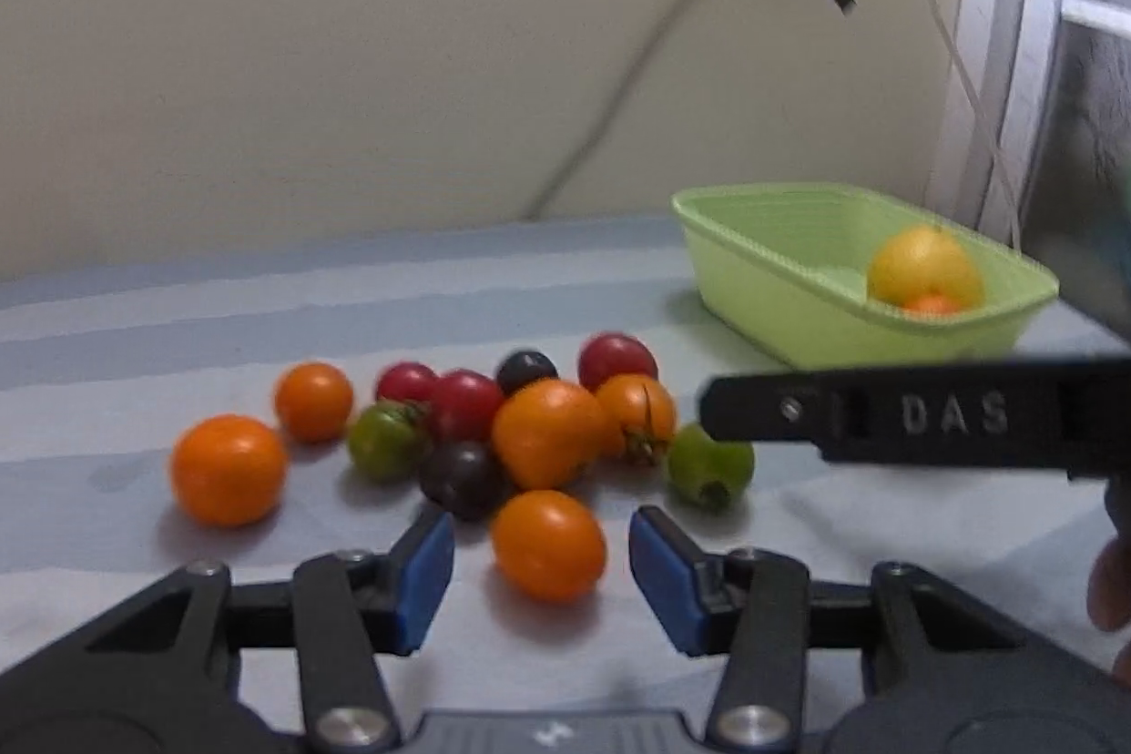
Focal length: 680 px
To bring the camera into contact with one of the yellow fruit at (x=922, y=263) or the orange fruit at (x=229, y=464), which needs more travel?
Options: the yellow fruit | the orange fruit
the yellow fruit
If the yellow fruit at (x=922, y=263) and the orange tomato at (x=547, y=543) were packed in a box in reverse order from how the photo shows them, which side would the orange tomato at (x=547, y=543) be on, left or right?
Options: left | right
right
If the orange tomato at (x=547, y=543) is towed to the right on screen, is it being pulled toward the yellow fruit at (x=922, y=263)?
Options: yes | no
yes
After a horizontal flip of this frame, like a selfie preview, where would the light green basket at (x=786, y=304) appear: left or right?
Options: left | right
left
